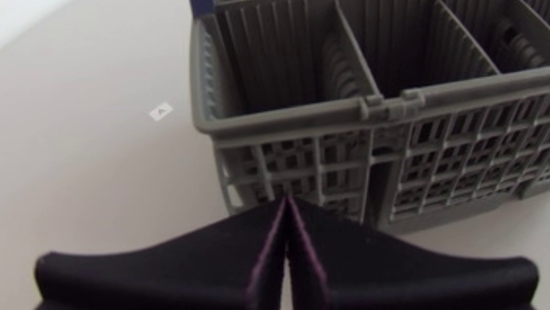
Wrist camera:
The z-distance from the camera to the spot at pixel (x=370, y=18) is 18.0 centimetres.
From where the picture was taken, the spot at pixel (x=430, y=113) is about 11.8 centimetres away.
Measured point to point, the spot at pixel (x=155, y=218) and the spot at pixel (x=430, y=113) are 18.0 centimetres apart.
